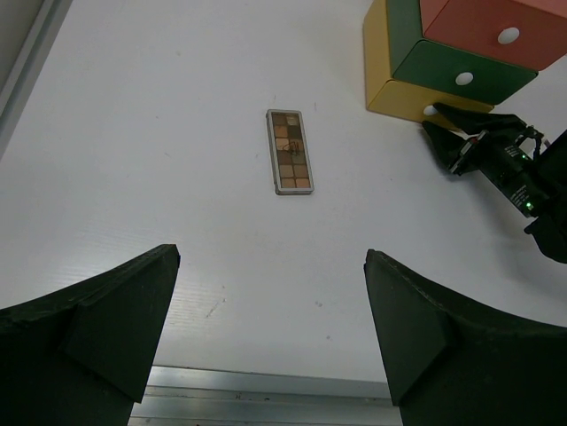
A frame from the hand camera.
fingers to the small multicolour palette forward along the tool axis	12.0in
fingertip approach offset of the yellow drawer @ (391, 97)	15.2in
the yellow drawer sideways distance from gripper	Right by 6.4in
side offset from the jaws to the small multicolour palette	Right by 0.4in
